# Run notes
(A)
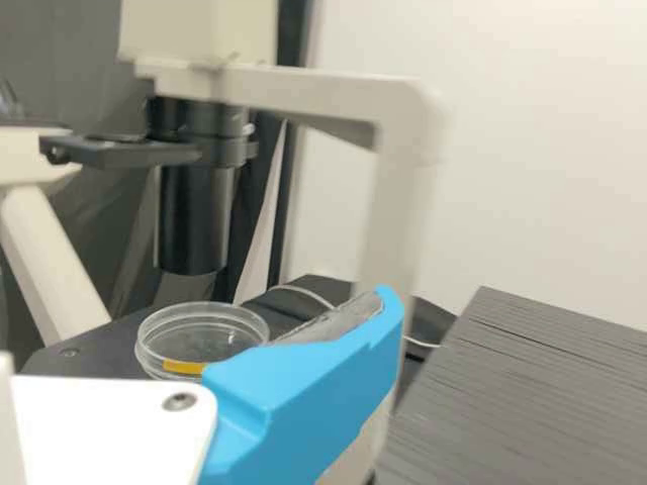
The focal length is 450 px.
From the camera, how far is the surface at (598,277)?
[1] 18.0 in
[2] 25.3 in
2
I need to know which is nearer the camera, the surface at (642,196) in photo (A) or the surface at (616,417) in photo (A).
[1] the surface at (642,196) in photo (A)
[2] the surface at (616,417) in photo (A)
2
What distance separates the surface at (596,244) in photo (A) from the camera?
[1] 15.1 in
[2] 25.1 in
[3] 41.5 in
2
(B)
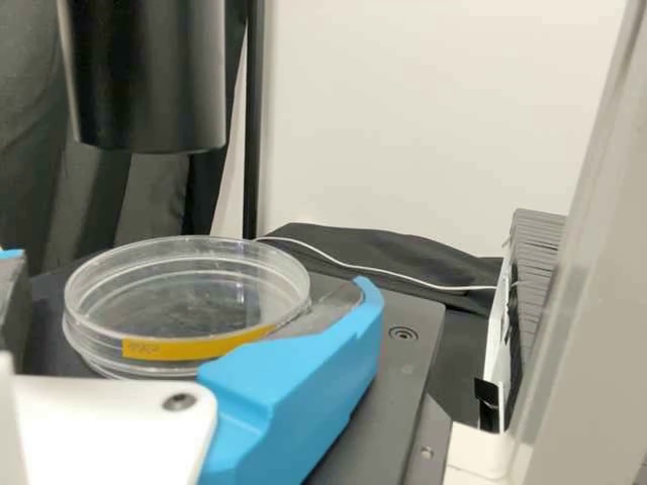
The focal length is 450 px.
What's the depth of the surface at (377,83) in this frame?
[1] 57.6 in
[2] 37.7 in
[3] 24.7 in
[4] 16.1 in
3
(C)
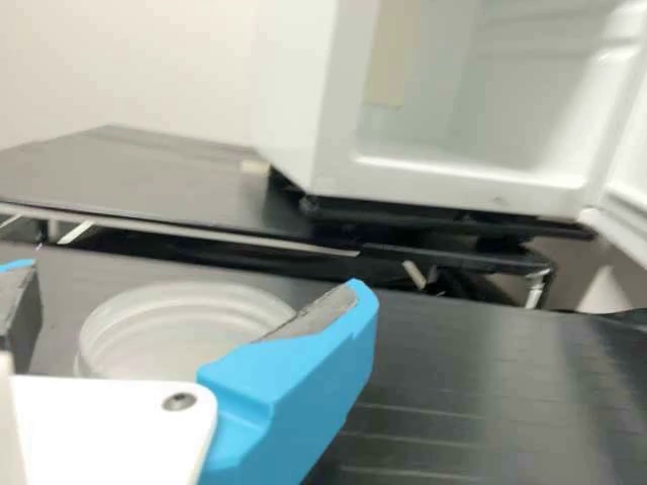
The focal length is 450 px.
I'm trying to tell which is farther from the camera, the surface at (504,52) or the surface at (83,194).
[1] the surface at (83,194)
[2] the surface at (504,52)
2
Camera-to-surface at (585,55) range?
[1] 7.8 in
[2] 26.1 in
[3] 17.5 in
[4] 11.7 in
3
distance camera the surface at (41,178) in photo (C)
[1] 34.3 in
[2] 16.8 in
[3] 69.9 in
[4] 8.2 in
2
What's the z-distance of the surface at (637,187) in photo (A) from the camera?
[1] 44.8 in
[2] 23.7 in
2
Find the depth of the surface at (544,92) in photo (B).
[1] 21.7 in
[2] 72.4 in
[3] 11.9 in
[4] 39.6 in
1
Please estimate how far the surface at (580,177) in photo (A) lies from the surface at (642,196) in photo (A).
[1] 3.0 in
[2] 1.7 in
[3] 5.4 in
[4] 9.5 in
1
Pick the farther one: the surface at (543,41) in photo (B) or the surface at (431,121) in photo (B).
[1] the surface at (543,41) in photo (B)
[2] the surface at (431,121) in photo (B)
2
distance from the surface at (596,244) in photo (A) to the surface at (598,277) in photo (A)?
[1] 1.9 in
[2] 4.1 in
1
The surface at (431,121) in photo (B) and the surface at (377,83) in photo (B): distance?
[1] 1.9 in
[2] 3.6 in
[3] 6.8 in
2
